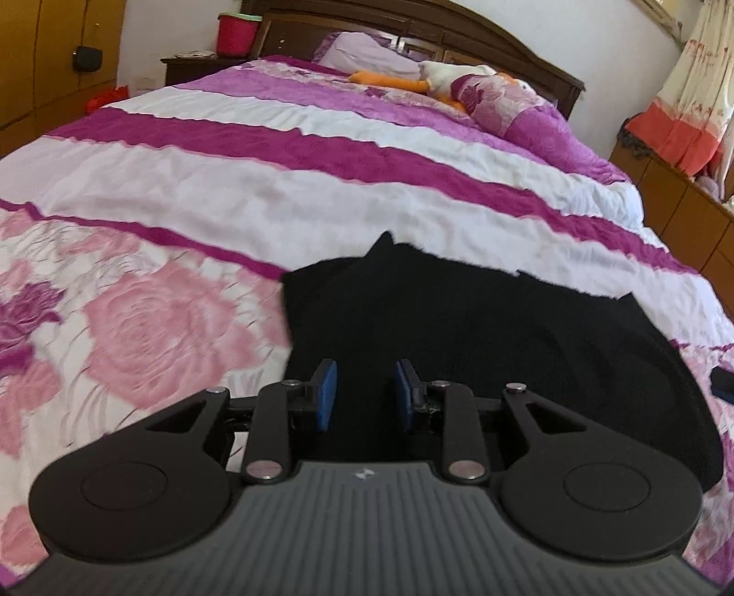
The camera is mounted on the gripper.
what is distance of the red bucket at (236, 32) to the camera
(in mm) Tell me briefly.
=> Depth: 1355 mm.
Pixel (245, 297): more than 100 mm from the lens or not?
=> Yes
Which of these two is further from the camera: pixel (457, 211), the black garment at (482, 330)? Tell me briefly.
=> pixel (457, 211)
Tell me the distance from the camera to the stuffed duck at (440, 80). (in mm) Answer in a sentence.
=> Its depth is about 1220 mm.
Estimate how far from the lens pixel (280, 11) is. (in mm) Answer in a sentence.
=> It's 1419 mm away.
